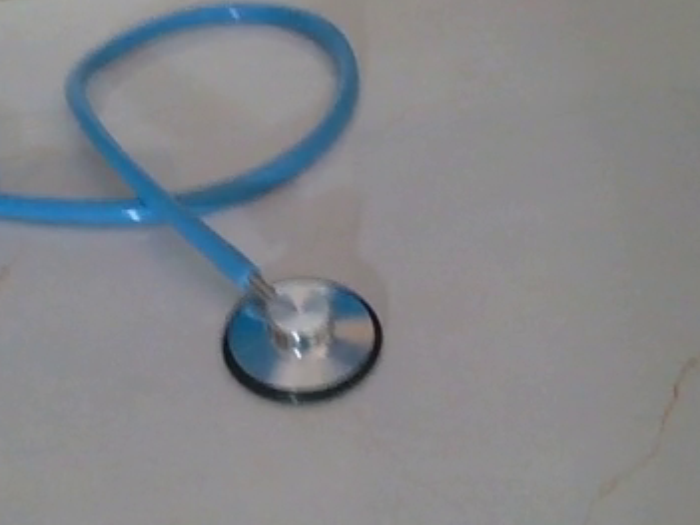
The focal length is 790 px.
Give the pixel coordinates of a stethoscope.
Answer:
(304, 340)

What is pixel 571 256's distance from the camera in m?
0.254

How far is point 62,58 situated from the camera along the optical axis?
360mm

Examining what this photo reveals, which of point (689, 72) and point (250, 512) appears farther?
point (689, 72)

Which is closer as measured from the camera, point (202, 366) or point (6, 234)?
point (202, 366)

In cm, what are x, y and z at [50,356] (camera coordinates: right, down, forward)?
(-8.9, 2.8, 22.4)

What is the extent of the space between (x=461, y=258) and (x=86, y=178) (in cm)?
14.2

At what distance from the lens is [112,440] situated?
0.663ft

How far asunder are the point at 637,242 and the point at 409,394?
9.5cm

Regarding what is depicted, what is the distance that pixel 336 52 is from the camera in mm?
344

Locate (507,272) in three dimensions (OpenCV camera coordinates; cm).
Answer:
(4.8, 0.3, 24.9)

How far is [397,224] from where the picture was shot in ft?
0.875

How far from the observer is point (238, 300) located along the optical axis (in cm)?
23.8

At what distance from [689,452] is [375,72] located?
20.2cm

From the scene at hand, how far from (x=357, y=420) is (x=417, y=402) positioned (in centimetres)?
1.7

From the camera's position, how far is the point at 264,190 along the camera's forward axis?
28.0 centimetres

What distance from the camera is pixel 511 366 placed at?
0.221m

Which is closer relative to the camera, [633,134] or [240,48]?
[633,134]
